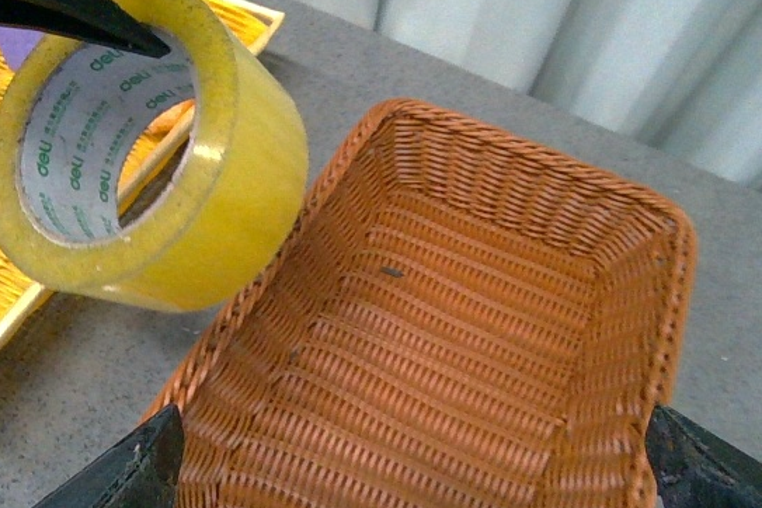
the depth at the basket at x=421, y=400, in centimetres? Close to 34.5cm.
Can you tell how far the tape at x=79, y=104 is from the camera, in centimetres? The depth is 21.7cm.
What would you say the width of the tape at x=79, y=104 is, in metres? Approximately 0.104m.
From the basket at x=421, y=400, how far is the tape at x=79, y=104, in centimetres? Close to 24.1cm.
